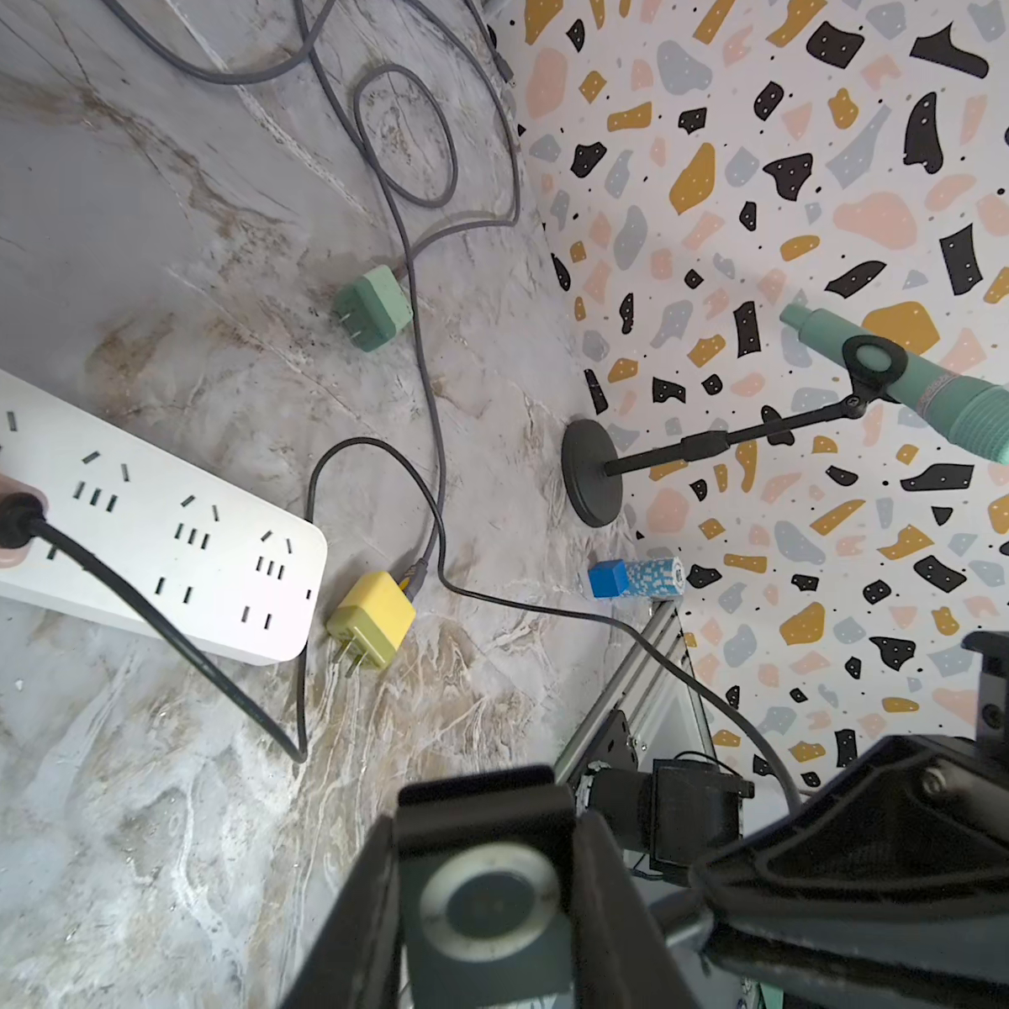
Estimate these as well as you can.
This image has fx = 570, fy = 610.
If you listed the objects in the order a Hebrew reader scans a line, which comes first, the power strip or the green charger? Answer in JSON. -> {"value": "the green charger"}
Trading the positions of the power strip and the green charger, which of them, the green charger or the power strip, moves to the right? Answer in JSON. -> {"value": "the power strip"}
